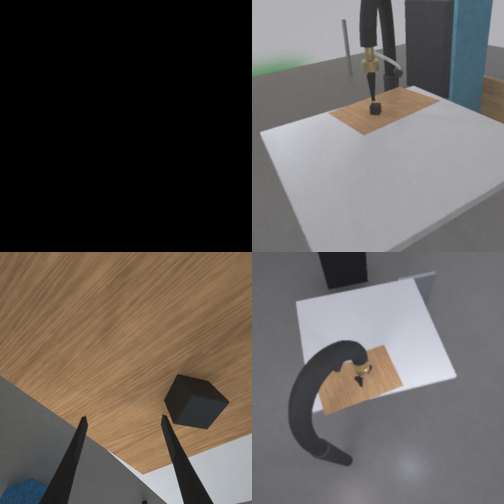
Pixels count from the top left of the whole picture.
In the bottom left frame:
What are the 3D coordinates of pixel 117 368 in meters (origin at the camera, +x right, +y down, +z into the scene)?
(-0.009, -0.011, 0.154)

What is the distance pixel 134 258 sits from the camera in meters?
0.11

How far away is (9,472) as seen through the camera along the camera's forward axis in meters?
2.00

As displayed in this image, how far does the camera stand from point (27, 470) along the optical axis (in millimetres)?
1989

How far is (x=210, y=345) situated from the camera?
0.14 metres

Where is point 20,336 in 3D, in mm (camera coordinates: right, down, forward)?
(-104, -41, 134)

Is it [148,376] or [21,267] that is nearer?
[21,267]

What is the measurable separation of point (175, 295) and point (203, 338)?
2.01 inches

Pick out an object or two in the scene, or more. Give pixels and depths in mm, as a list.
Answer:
- cube [194, 402]: 129 mm

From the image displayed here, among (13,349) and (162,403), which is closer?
(13,349)

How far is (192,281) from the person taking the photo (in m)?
0.11

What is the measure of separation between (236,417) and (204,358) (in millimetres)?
120

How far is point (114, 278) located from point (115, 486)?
2925 millimetres

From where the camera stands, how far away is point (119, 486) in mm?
2313

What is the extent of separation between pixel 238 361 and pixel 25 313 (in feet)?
0.73

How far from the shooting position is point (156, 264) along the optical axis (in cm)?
10.8

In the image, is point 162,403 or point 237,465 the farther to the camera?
point 237,465

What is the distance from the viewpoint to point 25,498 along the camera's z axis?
1.92 metres
